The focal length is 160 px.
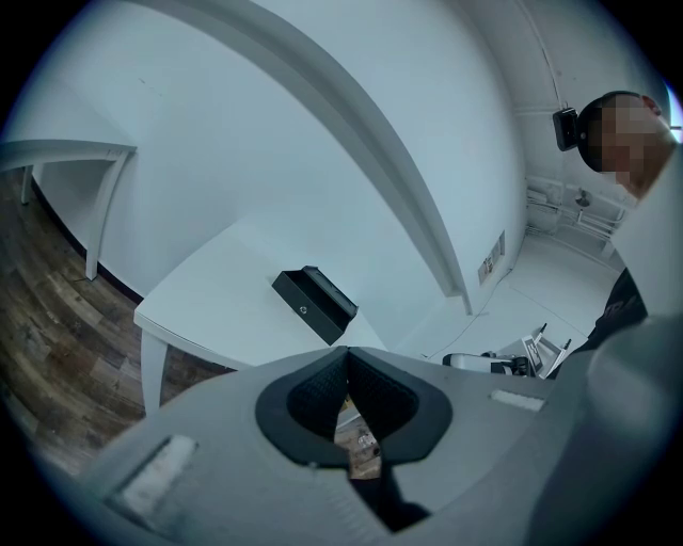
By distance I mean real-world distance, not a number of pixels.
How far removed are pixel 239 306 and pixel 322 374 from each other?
11.38 inches

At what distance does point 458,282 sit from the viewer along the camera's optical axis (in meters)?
1.207

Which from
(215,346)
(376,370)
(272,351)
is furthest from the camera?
(272,351)

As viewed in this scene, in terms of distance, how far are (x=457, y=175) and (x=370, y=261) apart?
0.669 meters

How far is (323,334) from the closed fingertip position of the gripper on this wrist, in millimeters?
324

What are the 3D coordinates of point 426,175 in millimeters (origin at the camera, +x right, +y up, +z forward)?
(364, 420, 596)

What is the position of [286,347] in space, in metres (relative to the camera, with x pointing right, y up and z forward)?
(-0.116, -0.156, 0.304)

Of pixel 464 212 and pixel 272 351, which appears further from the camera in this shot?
pixel 464 212

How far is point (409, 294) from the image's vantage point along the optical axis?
3.739 ft

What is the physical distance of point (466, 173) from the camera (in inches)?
26.92

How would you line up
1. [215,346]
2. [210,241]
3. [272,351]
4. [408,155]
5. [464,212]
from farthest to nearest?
[464,212], [408,155], [210,241], [272,351], [215,346]

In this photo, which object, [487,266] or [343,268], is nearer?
[343,268]

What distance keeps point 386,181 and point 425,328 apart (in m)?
1.418

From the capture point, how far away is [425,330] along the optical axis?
1.489 metres

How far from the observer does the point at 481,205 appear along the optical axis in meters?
0.840

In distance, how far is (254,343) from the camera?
0.824 ft

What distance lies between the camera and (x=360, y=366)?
0.300ft

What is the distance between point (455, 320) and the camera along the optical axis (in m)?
1.644

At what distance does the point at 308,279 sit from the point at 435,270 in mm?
1032

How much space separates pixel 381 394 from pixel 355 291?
2.886 ft

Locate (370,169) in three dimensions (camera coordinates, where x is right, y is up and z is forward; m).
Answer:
(0.131, 0.480, 0.673)

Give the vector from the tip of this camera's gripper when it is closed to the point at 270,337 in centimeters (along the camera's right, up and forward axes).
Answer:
(-15.2, -7.8, 18.2)

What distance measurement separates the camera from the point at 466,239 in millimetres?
899

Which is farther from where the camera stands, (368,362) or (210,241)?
(210,241)

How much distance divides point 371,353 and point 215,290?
1.022 ft

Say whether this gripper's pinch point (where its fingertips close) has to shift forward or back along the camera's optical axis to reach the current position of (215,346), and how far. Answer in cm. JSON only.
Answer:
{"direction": "forward", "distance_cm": 7.6}

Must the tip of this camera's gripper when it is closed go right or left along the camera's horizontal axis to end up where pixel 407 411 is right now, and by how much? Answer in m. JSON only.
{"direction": "right", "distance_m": 0.023}
